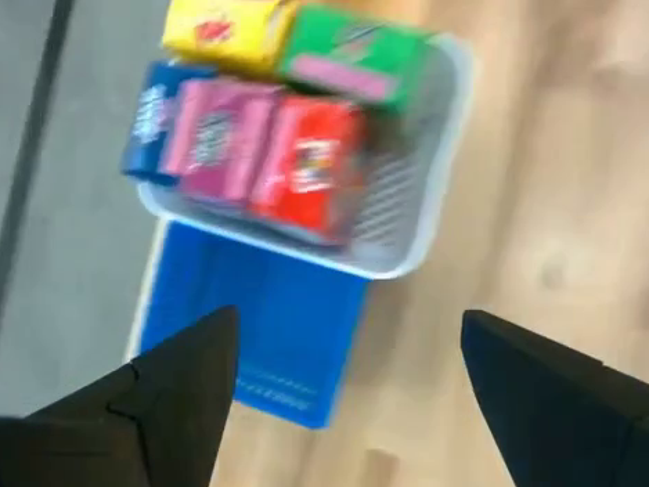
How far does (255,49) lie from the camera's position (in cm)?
24.4

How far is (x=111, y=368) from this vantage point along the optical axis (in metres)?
1.326

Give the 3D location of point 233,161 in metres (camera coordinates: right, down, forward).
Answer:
(-0.050, -0.045, 0.245)

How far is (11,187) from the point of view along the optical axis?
4.755ft

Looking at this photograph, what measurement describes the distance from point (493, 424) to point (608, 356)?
0.914 ft

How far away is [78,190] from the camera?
138.7 centimetres

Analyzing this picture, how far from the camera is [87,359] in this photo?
1.350 m

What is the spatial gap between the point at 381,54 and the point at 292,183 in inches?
3.12

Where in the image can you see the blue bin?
[252, 320]

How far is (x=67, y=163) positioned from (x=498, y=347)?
159.3cm

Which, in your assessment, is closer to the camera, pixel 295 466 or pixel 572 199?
pixel 572 199

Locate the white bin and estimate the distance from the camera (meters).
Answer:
(426, 231), 0.262 meters

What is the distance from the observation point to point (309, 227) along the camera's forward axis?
237 mm

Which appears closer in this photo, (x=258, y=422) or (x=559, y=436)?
(x=559, y=436)

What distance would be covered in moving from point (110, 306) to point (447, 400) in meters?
1.253

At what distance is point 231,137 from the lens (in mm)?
246

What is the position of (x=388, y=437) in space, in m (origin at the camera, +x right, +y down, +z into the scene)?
(0.048, 0.149, 0.342)

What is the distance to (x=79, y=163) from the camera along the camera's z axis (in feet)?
4.562

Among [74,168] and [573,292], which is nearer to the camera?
[573,292]
